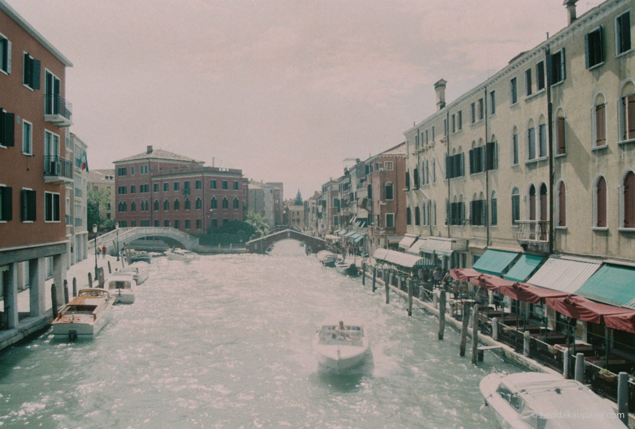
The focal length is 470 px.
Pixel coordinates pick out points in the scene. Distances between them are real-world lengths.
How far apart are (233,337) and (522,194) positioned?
14.9m

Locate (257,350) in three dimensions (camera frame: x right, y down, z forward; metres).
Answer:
(-2.55, 5.75, 19.91)

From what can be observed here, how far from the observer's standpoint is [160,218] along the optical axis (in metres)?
76.3

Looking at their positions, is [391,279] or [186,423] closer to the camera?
[186,423]

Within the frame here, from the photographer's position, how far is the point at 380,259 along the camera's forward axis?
3541 centimetres

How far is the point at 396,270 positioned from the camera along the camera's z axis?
1449 inches

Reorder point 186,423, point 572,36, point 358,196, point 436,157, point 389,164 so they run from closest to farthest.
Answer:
point 186,423 < point 572,36 < point 436,157 < point 389,164 < point 358,196

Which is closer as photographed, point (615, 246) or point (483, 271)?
point (615, 246)

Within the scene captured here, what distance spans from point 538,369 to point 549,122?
32.1ft

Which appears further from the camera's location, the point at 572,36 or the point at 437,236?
the point at 437,236

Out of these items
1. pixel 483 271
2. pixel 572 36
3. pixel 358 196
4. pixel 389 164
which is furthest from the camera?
pixel 358 196

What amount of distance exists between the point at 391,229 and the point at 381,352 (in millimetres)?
26572

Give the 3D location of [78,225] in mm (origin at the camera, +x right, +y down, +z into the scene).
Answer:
(-24256, 1160, 47625)

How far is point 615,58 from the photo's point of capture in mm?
15055

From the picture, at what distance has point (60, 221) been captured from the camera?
22953 mm

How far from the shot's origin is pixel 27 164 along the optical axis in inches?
778

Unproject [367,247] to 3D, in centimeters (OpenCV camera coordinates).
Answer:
(575, 373, 5356)

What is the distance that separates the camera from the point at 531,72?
67.2 feet

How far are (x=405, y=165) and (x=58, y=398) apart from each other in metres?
36.5

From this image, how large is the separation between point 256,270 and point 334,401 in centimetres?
3570

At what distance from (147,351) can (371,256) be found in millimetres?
33308

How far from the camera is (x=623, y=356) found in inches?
569

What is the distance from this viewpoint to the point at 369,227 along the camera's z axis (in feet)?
165
